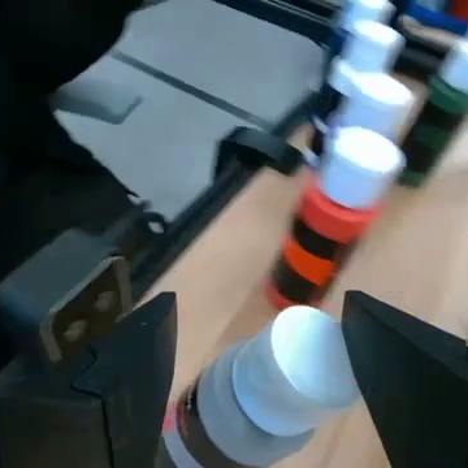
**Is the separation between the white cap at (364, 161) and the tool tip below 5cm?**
no

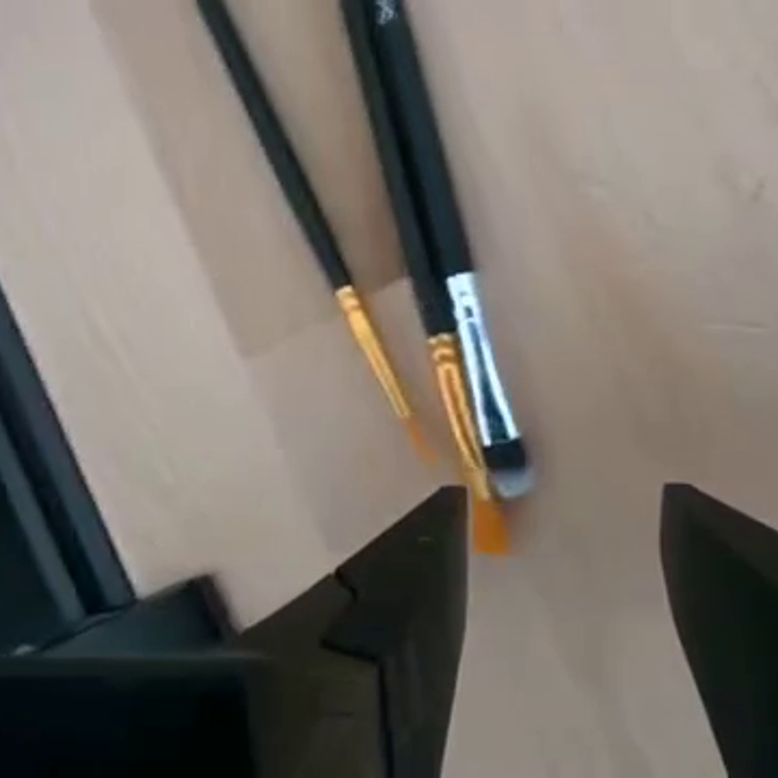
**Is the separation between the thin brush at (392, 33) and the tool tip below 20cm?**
yes

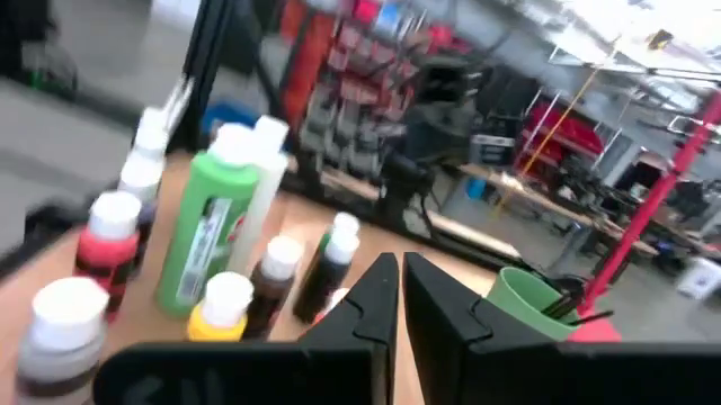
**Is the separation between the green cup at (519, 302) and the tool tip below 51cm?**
yes

